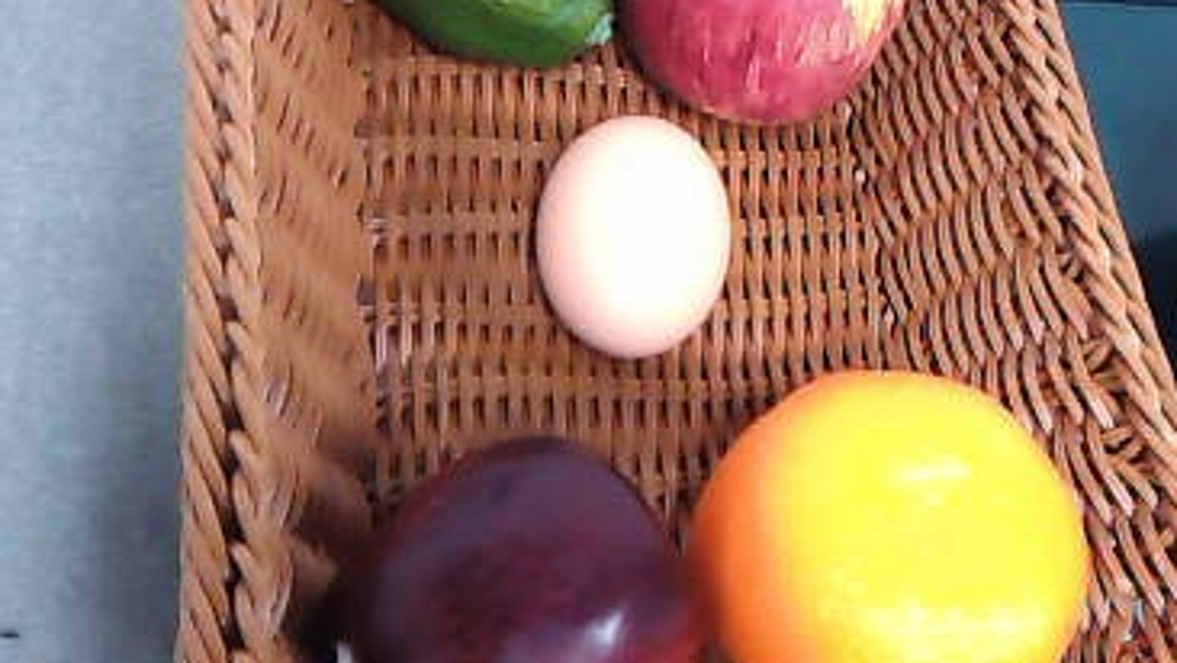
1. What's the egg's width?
The egg measures 4.3 centimeters across.
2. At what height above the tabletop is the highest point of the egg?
Measured up from the tabletop, the highest point of the egg is at 5.1 centimeters.
